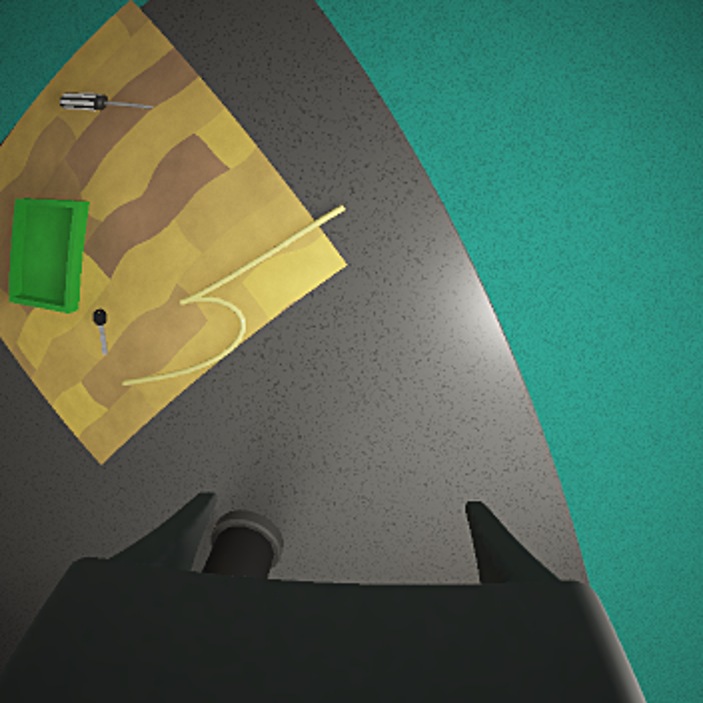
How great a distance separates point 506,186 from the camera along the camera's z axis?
1.046 meters

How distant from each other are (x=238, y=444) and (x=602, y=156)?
3.823 feet

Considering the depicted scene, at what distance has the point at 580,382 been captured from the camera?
3.864ft

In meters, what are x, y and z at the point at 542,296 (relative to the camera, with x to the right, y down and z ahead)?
(0.516, -0.165, 1.119)

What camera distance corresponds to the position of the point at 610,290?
109.6 cm

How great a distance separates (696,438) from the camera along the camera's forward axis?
47.15 inches

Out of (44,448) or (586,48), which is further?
(586,48)

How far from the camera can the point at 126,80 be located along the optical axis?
351 mm

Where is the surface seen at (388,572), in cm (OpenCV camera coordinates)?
(4.6, 27.6, 49.8)

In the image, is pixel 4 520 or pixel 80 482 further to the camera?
pixel 4 520

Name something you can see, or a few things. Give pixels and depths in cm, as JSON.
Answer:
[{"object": "key", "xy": [100, 322], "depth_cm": 42.1}, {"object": "tray", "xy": [46, 252], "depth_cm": 40.0}, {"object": "screwdriver", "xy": [92, 102], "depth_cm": 34.2}]

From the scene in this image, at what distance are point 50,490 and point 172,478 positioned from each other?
0.219 meters

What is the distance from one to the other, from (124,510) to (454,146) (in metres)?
1.062

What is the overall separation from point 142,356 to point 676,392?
1480 millimetres

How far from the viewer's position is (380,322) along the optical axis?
0.412 m

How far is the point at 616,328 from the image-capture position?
44.26 inches

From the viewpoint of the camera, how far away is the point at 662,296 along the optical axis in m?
1.083

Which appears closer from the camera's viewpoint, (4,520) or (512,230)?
(4,520)
